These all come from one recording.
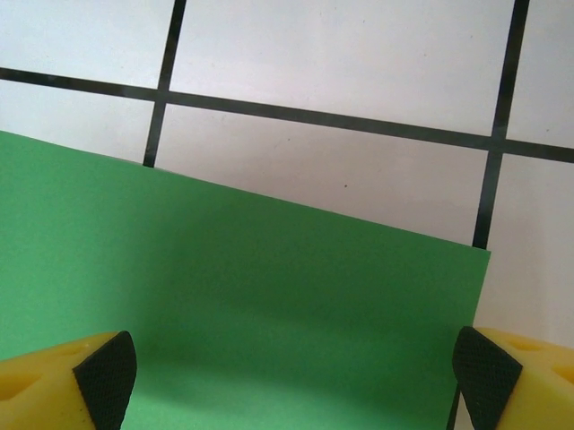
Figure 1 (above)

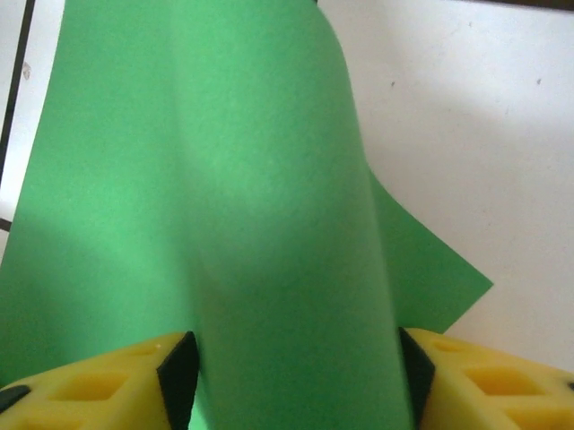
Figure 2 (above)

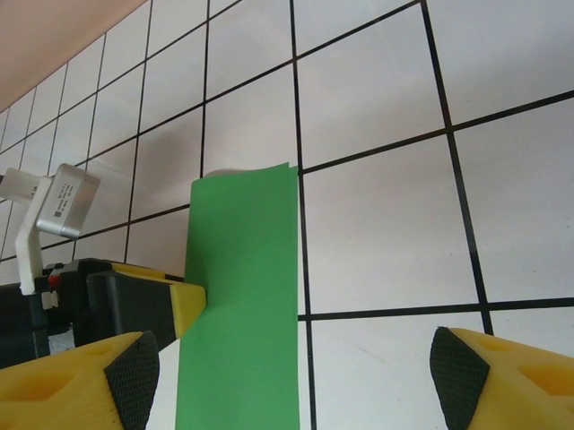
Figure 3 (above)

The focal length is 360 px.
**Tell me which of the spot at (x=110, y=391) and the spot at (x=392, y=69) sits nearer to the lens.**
The spot at (x=110, y=391).

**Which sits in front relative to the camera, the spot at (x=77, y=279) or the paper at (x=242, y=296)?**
The spot at (x=77, y=279).

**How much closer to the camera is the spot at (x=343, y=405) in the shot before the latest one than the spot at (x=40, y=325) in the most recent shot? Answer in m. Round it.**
0.11 m.

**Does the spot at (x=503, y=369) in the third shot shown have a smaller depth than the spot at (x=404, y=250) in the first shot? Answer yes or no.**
Yes.

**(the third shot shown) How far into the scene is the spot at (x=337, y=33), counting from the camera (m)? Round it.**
0.27 m.

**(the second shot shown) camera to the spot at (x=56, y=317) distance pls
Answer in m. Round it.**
0.12 m.

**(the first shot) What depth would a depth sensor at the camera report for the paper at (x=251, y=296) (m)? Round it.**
0.10 m.

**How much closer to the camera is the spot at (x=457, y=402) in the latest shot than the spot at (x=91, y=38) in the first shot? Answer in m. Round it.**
0.03 m.

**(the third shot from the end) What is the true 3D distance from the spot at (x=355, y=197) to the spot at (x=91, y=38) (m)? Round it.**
0.10 m.

